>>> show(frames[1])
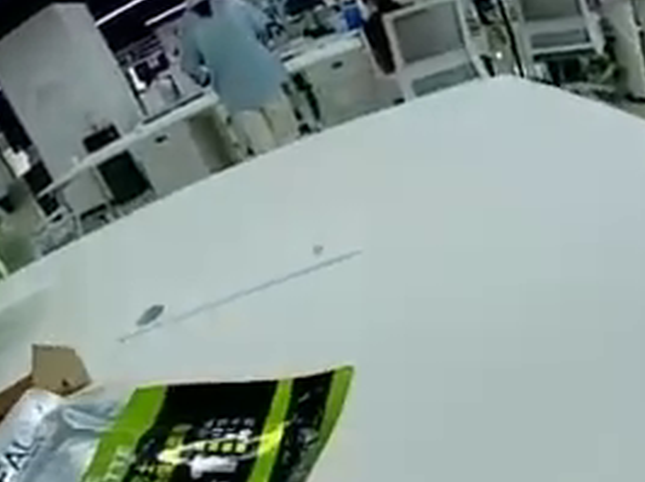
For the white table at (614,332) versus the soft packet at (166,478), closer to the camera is the soft packet.
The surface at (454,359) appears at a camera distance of 13.2 inches.
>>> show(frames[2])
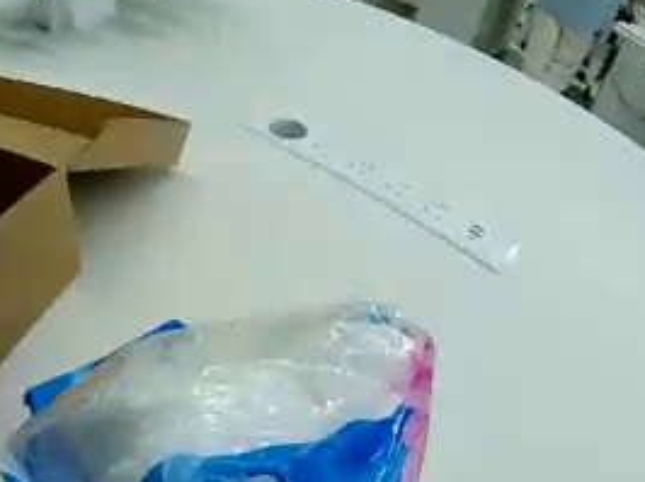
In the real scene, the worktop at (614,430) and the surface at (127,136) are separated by 16.3 inches, point to point.
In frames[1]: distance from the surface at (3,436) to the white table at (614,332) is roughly 14.0 inches
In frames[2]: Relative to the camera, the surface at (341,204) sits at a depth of 17.4 inches.
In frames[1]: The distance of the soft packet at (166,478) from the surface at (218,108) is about 138.6 inches.
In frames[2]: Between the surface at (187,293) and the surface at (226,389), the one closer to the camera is the surface at (226,389).
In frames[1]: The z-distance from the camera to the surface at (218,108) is 135.9 inches.
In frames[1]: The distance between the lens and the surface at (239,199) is 33.7 inches.
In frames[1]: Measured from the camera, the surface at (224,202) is 34.3 inches away.
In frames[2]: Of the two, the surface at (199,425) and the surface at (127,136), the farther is the surface at (127,136).
